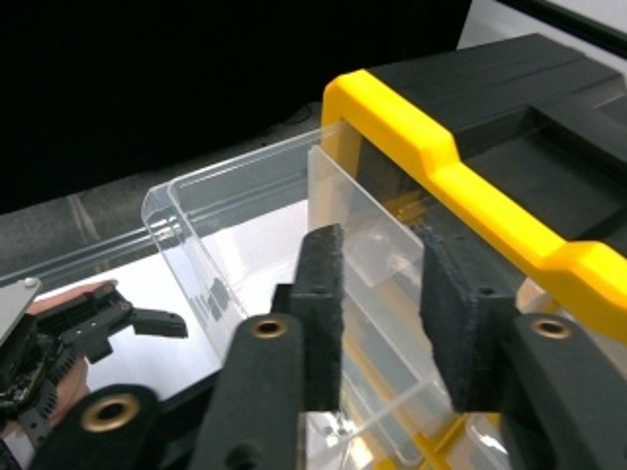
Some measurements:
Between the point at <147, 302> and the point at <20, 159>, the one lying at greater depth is the point at <20, 159>.
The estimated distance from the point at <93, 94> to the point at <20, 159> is 273 mm.
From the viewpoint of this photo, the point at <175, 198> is 172 mm away.
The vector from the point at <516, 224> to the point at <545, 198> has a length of 22 mm.
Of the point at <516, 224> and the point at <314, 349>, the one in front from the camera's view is the point at <314, 349>.
